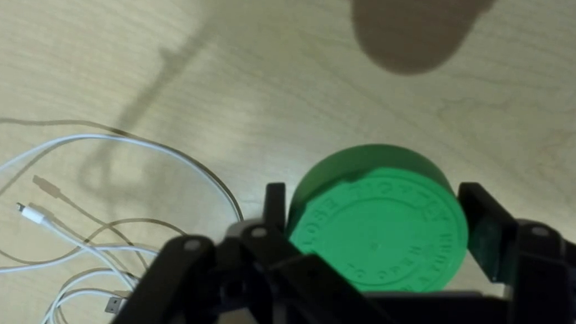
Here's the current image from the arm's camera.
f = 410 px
- The surface at (496, 115): how much farther than the surface at (430, 195)?
- about 115 mm
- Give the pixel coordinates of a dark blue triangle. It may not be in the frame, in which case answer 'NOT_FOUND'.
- NOT_FOUND
- Between the surface at (93, 16) and the surface at (52, 262), which is at greater depth?
- the surface at (52, 262)
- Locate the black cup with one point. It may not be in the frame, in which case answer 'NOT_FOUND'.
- NOT_FOUND
